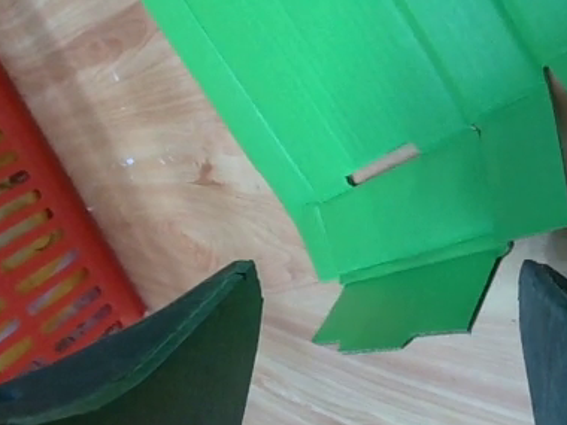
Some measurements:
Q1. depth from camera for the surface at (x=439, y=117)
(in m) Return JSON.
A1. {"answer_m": 0.146}

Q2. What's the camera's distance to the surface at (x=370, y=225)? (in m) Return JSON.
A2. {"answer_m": 0.189}

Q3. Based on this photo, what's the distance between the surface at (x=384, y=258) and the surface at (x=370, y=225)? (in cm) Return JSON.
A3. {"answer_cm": 1.1}

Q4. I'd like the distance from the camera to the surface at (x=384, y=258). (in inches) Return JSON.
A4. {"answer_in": 7.6}

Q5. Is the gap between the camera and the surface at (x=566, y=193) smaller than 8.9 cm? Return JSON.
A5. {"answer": false}

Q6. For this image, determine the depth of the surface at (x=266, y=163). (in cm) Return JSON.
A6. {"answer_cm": 22.1}

